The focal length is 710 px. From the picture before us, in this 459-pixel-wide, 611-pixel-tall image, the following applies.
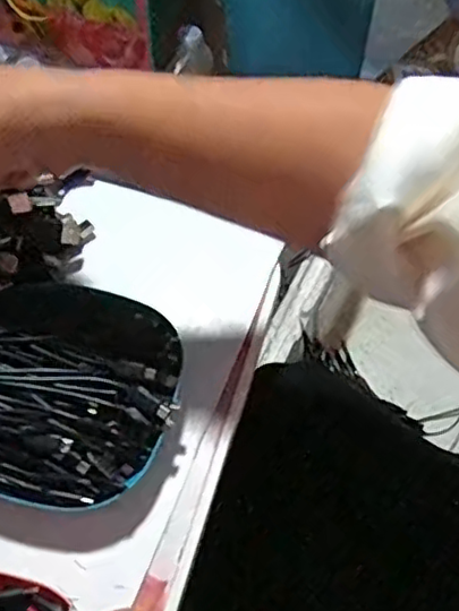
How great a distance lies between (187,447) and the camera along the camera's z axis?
1.432 ft

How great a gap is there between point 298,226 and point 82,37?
0.699m

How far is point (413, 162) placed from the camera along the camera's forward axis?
30.8 cm

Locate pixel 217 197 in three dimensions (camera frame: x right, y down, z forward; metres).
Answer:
(-0.006, -0.056, 0.370)

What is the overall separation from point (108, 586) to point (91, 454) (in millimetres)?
74

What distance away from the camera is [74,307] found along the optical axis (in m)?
0.443

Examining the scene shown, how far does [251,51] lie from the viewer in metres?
0.854

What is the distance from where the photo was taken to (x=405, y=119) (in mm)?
318

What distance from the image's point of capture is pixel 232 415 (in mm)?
450

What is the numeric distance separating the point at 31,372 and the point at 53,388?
0.016 metres

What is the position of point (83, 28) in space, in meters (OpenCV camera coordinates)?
(-0.189, -0.359, 0.943)

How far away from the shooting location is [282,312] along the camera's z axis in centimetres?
70.9

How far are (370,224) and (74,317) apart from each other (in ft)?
0.662

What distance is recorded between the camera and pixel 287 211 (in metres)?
0.368

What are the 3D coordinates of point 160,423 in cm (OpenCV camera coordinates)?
(-3.9, 6.8, 40.6)

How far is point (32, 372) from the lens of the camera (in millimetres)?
413
